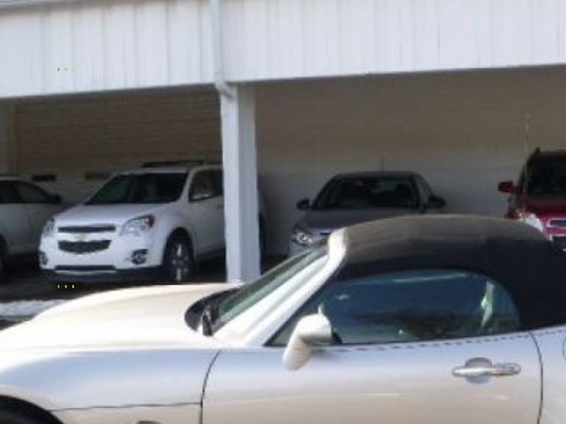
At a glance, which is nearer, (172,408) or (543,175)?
(172,408)

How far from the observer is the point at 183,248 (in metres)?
11.1

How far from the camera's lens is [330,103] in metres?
14.6

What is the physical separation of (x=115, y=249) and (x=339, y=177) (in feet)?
10.3

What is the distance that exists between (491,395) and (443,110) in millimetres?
11221

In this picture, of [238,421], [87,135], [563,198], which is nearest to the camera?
[238,421]

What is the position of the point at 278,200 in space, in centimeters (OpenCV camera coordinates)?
(-6, -20, 1485)

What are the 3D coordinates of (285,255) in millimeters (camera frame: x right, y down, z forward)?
(62, 732, 14420)

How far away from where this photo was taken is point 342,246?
370cm

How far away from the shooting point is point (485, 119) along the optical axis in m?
13.7

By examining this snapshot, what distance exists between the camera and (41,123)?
1673cm

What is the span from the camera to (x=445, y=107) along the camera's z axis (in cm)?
1391

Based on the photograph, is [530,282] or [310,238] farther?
[310,238]

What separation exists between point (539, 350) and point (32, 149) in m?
14.9

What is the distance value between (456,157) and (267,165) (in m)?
3.31

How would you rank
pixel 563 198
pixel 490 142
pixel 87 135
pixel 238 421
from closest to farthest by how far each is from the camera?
1. pixel 238 421
2. pixel 563 198
3. pixel 490 142
4. pixel 87 135

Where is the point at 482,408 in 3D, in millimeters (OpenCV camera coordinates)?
(745, 733, 3124)

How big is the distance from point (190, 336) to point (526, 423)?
1.41 m

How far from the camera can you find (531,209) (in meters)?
8.76

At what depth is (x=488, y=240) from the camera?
3.57 metres

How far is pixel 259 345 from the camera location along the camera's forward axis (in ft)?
11.0

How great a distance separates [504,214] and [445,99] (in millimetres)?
2270
